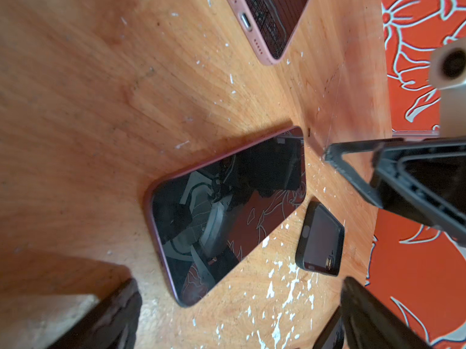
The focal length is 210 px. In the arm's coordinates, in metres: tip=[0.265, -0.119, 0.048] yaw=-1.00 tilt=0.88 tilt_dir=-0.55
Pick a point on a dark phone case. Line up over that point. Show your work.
Dark phone case: at (320, 246)
Going straight down, the gripper lands at: (193, 264)
Gap right in the picture ≈ 0.203 m
Gap up in the picture ≈ -0.063 m (as if seen from straight overhead; perspective puts the point's pixel above the landing spot)
Picture right, in the arm's axes = (cos(yaw), sin(yaw)) = (cos(-1.00), sin(-1.00)) = (0.540, -0.841)
Picture up, in the arm's axes = (-sin(yaw), cos(yaw)) = (0.841, 0.540)
Move = gap right × picture right + gap up × picture up = 0.203 × (0.540, -0.841) + (-0.063) × (0.841, 0.540) = (0.057, -0.205) m
New position = tip + move = (0.265, -0.119) + (0.057, -0.205) = (0.322, -0.324) m
Distance to move = √(0.057² + (-0.205)²) = 0.213 m
Lined up to begin with (within 0.02 m)? 0.213 ≥ 0.02, so no
